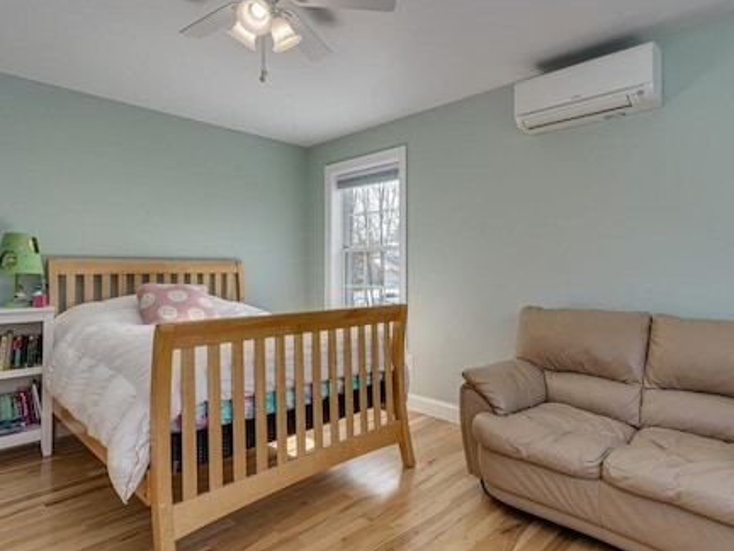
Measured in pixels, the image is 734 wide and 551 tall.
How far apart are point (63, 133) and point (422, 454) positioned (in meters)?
3.21

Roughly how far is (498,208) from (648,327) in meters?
1.25

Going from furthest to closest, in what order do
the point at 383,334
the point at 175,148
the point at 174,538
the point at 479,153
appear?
the point at 175,148, the point at 479,153, the point at 383,334, the point at 174,538

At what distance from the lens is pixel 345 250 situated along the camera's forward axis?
14.3ft

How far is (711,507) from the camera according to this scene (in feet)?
4.58

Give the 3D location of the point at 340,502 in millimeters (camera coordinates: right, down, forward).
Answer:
(-117, 1110, 2259)

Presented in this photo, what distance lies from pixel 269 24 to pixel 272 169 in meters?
2.56

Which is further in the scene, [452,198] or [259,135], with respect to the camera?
[259,135]

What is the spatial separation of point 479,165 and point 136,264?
2.62 m

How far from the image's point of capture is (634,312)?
2308 mm

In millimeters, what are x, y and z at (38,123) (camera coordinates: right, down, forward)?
(-2149, -1009, 3177)

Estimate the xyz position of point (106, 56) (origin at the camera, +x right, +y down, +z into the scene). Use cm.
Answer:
(-151, -128, 277)

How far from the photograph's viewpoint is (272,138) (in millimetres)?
4332

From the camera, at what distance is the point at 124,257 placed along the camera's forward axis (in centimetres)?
354

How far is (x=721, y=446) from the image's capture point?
1.71 metres

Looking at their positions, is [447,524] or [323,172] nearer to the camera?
[447,524]

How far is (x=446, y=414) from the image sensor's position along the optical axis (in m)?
3.38

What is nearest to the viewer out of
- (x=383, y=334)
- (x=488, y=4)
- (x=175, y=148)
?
(x=488, y=4)

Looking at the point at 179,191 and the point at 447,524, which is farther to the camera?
the point at 179,191

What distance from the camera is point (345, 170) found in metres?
4.21

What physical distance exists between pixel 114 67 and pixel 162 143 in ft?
2.72

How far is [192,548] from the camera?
1951mm

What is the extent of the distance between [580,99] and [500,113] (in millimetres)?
712
